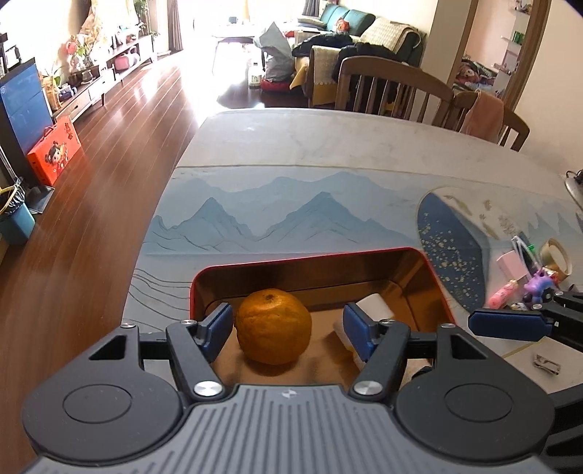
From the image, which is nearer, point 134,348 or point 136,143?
point 134,348

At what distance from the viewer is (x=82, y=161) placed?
1.55 m

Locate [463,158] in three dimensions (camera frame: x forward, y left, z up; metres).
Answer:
(0.443, -0.348, 0.168)

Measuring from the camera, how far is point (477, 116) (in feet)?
2.63

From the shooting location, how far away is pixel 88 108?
196.6 cm

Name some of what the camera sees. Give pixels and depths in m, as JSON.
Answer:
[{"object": "red-rimmed tin", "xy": [418, 291], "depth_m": 0.216}, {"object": "table", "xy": [328, 153], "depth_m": 0.388}, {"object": "orange", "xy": [273, 326], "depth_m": 0.167}]

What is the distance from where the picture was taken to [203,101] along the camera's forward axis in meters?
2.19

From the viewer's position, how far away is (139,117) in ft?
6.43

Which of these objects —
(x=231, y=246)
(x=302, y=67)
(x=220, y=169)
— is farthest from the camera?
(x=302, y=67)

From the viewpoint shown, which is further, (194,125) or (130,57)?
(130,57)

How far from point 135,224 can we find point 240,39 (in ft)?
7.68

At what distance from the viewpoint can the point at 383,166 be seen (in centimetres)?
38.3

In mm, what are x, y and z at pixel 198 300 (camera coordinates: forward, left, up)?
(178, 62, -39)

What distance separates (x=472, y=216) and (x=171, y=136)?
1969 mm

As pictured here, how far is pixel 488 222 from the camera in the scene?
33.6cm

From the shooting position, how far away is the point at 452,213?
33.7cm

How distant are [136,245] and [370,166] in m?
1.17

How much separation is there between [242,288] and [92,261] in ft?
4.17
